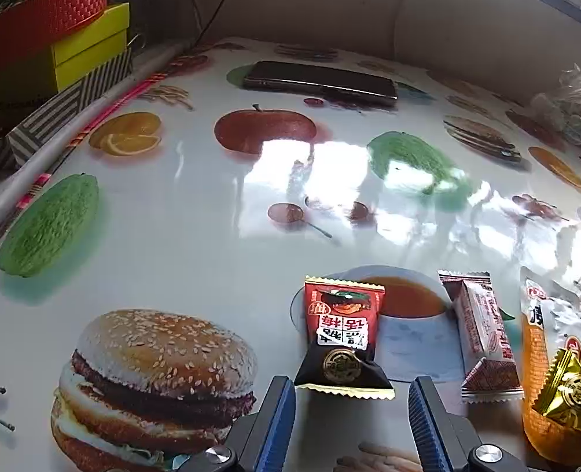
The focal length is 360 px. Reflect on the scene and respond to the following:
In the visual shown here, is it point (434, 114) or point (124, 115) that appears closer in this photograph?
point (124, 115)

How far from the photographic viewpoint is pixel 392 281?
18.0 centimetres

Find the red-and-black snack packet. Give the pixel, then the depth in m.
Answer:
(343, 339), 0.134 m

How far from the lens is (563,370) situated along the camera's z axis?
122mm

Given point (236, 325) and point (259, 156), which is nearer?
point (236, 325)

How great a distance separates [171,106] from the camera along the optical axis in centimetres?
31.2

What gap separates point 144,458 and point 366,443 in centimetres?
9.0

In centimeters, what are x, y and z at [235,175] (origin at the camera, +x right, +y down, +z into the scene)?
(-3.7, -4.1, 23.5)

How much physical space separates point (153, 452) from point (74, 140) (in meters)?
0.27

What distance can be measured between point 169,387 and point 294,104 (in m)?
0.27

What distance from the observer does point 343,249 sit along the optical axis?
195 millimetres

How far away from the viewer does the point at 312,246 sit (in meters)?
0.19

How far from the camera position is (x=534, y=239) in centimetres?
22.2

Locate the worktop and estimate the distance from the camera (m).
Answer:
(213, 209), 0.210 m

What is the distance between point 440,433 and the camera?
75 millimetres

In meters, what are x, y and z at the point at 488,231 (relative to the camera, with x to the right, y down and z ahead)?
(0.136, -0.007, 0.220)

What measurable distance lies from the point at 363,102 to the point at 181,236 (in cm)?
24.6

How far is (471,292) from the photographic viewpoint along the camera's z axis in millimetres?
156

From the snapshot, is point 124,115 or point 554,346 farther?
point 124,115
